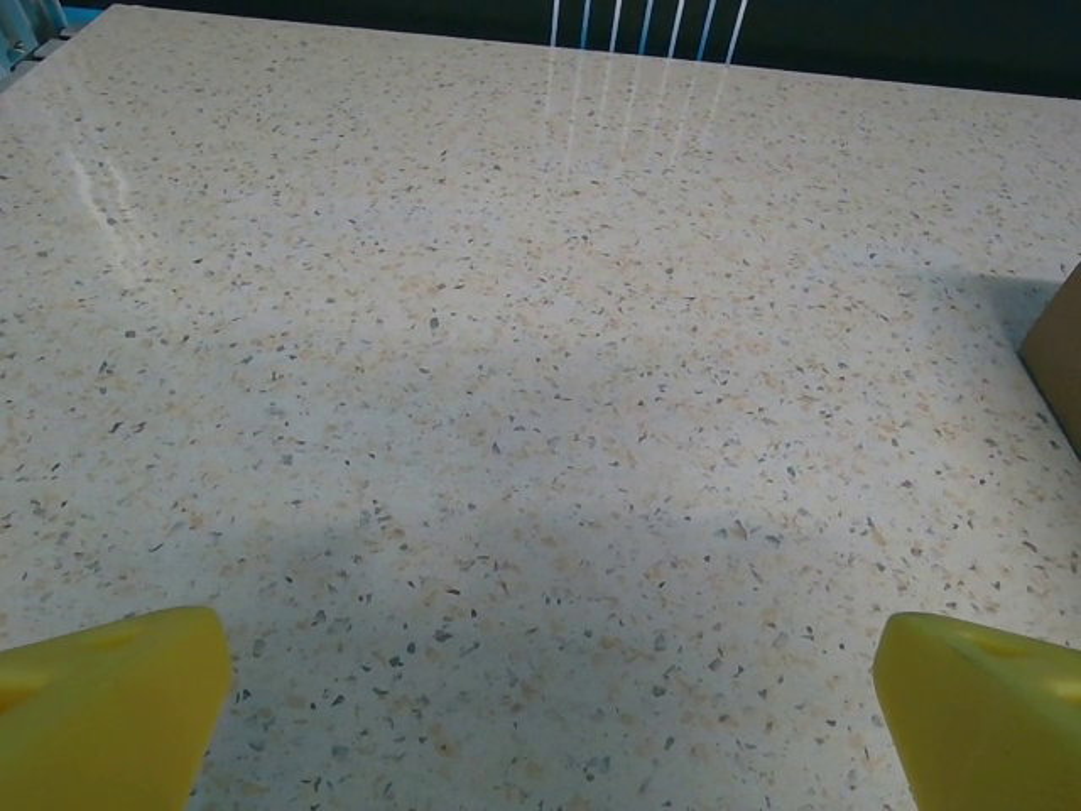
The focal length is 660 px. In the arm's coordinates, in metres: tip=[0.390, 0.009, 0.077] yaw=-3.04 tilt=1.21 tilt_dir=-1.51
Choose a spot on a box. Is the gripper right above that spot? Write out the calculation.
Box: pixel (1059, 355)
Where the gripper would land: (519, 766)
Error right in the image: about 0.181 m
Error up in the image: about 0.128 m
Image right, in the arm's axes = (cos(yaw), sin(yaw)) = (cos(-3.04), sin(-3.04)) = (-0.995, -0.101)
Image up, in the arm's axes = (-sin(yaw), cos(yaw)) = (0.101, -0.995)
Move = error right * image right + error up * image up = 0.181 * (-0.995, -0.101) + 0.128 * (0.101, -0.995) = (-0.167, -0.146) m
Goal = tip + move = (0.390, 0.009) + (-0.167, -0.146) = (0.223, -0.137) m
Distance to move = sqrt((-0.167)^2 + (-0.146)^2) = 0.222 m
Lined up (within 0.02 m)? 0.222 >= 0.02, so no
